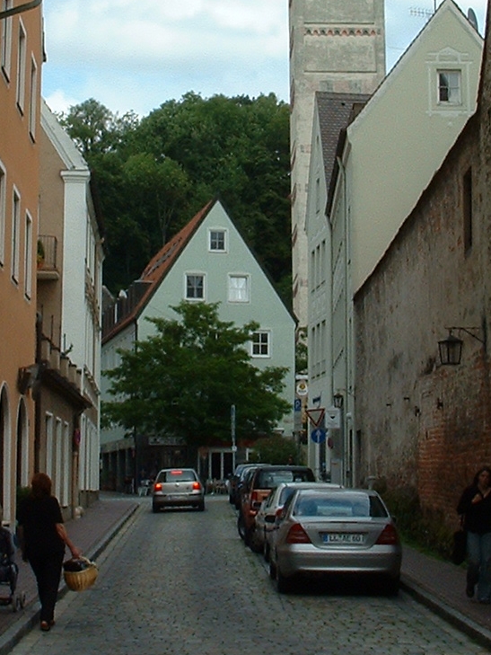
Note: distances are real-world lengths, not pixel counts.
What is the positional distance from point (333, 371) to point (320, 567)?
30.7 metres

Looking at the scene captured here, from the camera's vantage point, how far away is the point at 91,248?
5127 centimetres

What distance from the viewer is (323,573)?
19.7m

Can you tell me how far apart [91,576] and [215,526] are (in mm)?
22432

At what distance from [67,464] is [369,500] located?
23.6 m

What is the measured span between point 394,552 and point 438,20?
27024 millimetres

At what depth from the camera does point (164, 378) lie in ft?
214

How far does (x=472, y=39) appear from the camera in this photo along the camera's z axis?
44133 millimetres

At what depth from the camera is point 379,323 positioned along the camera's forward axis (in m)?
35.7

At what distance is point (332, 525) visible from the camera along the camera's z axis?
782 inches

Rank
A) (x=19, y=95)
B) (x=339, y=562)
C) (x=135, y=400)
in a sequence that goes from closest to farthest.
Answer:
(x=339, y=562)
(x=19, y=95)
(x=135, y=400)

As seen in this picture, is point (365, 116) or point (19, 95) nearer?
point (19, 95)

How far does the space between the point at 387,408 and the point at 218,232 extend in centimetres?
4258

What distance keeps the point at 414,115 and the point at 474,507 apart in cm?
2720

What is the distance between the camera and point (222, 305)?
7580 centimetres

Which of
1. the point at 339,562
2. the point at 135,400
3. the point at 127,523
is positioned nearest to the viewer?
the point at 339,562

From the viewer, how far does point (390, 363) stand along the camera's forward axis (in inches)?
1304

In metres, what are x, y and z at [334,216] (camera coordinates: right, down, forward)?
(2.89, -3.63, 50.94)

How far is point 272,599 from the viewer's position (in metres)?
19.6

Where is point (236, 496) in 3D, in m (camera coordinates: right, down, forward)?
(-0.24, 4.59, 43.09)

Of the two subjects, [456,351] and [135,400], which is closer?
[456,351]

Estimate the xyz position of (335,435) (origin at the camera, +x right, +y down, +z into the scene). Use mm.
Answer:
(2853, 3412, 50101)

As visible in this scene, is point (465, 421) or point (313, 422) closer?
point (465, 421)
